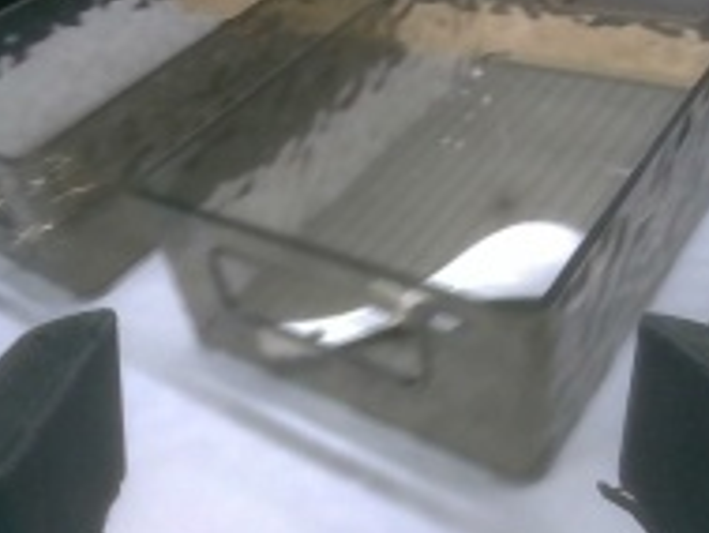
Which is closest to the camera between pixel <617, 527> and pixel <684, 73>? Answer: pixel <617, 527>
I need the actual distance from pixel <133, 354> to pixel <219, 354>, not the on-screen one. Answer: 3.8 cm
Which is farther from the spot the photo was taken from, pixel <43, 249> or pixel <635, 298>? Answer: pixel <43, 249>
